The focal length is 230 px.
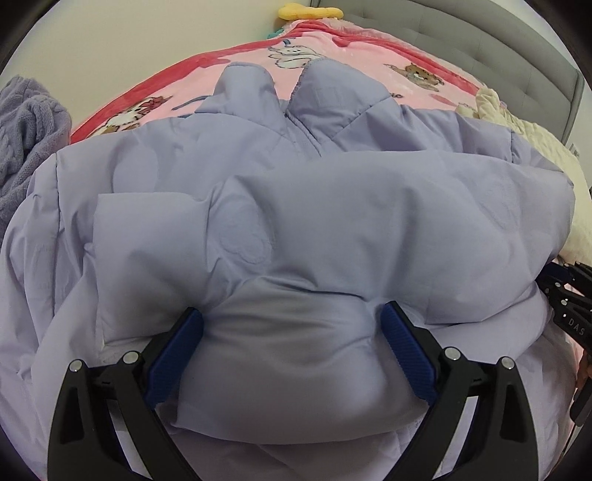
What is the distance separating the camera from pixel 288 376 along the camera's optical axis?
0.261 ft

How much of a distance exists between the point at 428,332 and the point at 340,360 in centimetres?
3.7

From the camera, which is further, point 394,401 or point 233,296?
point 233,296

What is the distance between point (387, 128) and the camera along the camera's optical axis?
166 mm

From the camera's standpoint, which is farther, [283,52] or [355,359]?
[283,52]

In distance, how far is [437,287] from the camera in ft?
0.302

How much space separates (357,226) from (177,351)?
9.0 centimetres

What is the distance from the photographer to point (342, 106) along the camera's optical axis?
178 millimetres

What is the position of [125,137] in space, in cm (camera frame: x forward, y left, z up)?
(13.8, 14.2, 9.5)

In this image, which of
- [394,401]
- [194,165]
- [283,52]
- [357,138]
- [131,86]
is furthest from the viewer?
[283,52]

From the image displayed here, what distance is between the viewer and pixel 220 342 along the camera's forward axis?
91 mm

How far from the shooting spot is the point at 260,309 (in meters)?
0.093

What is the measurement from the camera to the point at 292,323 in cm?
8.8

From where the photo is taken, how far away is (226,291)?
98 millimetres

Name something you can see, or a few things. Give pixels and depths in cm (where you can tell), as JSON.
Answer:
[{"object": "padded lilac jacket", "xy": [333, 222], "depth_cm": 9.6}, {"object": "pink cartoon blanket", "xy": [333, 54], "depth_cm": 49.7}, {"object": "grey padded headboard", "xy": [481, 43]}, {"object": "yellow plush", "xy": [311, 12]}, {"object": "lilac knit garment", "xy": [25, 130]}]

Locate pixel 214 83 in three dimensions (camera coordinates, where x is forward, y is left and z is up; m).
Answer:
(0.339, 0.152, 0.320)

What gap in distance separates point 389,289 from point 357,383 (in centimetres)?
4.6
